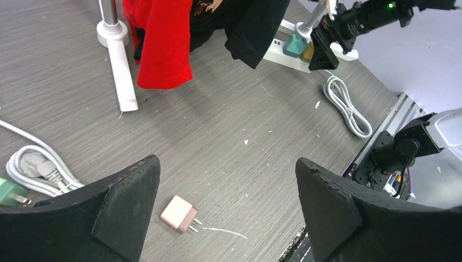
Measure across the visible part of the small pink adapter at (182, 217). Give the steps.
Actual span ≈ 4.2 cm
Endpoints: (175, 228), (191, 204)
Apparent span = sqrt((191 - 175)^2 + (228 - 204)^2) = 29 px
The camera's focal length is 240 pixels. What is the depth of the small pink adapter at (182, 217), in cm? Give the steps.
Depth = focal length * actual span / apparent span = 240 * 4.2 / 29 = 34.8 cm
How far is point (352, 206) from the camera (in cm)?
7.9
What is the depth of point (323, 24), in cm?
47.1
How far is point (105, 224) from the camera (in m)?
0.08
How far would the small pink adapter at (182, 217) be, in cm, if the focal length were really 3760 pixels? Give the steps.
Depth = focal length * actual span / apparent span = 3760 * 4.2 / 29 = 544.6 cm
